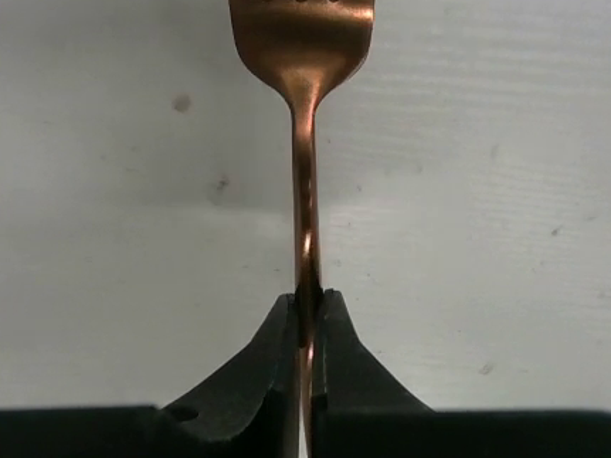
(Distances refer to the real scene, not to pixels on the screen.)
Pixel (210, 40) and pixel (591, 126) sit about 113 millimetres from each other.
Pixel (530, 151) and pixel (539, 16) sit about 39 millimetres from each other.
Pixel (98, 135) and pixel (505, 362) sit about 160 millimetres from each other.
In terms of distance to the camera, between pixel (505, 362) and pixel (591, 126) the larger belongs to pixel (505, 362).
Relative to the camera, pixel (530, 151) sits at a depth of 167 millimetres.
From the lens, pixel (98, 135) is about 164 millimetres away.
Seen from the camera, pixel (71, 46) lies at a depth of 153 millimetres.
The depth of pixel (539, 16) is 148 millimetres.
